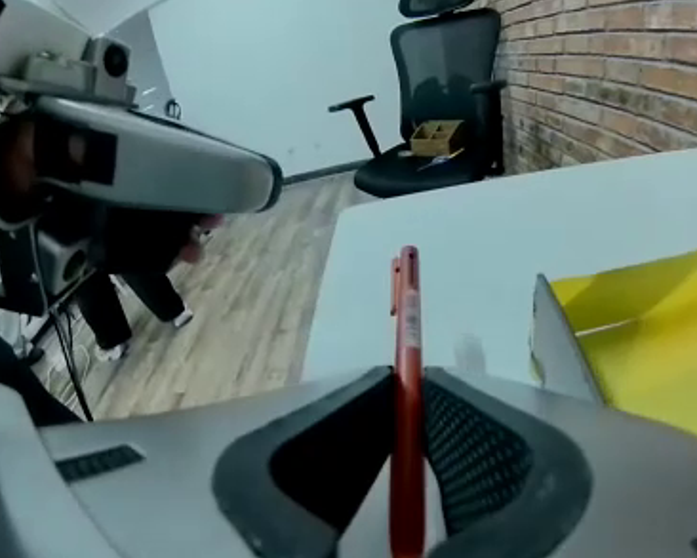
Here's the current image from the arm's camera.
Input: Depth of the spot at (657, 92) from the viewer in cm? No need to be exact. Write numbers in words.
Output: twenty-six centimetres
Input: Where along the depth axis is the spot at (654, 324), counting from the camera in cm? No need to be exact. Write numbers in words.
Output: eleven centimetres
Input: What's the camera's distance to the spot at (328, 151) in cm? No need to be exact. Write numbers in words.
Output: two hundred fifty-seven centimetres
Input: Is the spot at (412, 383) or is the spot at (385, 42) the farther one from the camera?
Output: the spot at (385, 42)
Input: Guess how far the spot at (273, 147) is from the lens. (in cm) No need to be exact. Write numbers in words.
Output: two hundred fifty-nine centimetres
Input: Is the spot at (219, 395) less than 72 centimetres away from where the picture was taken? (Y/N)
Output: N
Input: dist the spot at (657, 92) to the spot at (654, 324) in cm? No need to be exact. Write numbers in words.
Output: fifty-five centimetres
